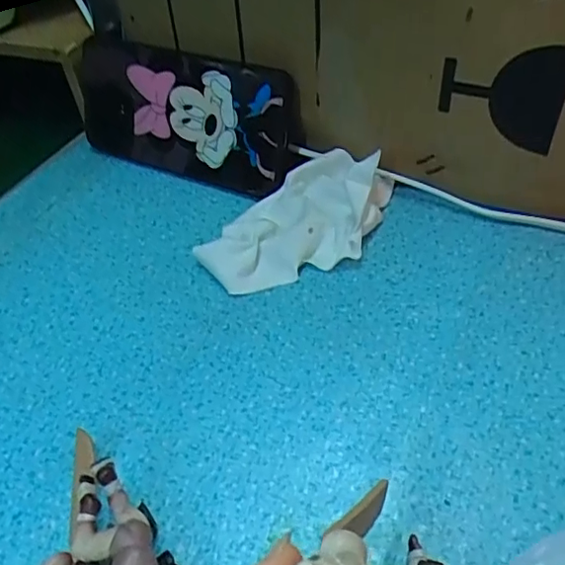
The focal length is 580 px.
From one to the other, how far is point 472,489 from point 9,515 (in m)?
0.181

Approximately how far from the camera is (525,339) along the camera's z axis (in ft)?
0.889

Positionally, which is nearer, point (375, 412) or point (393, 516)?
point (393, 516)

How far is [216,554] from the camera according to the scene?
0.699 feet

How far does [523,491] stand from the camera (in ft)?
0.725

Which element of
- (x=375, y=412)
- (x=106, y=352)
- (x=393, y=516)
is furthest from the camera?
(x=106, y=352)

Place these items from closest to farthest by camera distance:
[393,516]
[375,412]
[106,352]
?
[393,516]
[375,412]
[106,352]

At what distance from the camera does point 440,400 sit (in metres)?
0.251

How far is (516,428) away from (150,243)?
21.5cm

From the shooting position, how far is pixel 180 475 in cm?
23.6

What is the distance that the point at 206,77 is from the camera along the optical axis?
34.2cm

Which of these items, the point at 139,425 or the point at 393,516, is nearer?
the point at 393,516

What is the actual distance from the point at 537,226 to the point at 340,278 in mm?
113

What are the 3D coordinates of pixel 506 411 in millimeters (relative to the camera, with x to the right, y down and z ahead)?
(94, 54, 245)

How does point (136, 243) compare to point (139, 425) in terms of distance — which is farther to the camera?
point (136, 243)

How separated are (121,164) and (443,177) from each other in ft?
0.699

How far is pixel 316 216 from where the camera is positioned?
31.9 cm

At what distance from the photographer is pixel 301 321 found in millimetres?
288

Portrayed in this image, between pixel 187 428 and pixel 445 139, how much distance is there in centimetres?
20.1

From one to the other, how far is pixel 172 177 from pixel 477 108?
19.3cm

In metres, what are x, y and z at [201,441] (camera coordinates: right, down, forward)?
(-0.034, 0.067, 0.246)

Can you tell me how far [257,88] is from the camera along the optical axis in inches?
12.95

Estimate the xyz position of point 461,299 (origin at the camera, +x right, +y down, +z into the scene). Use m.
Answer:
(0.088, 0.009, 0.288)
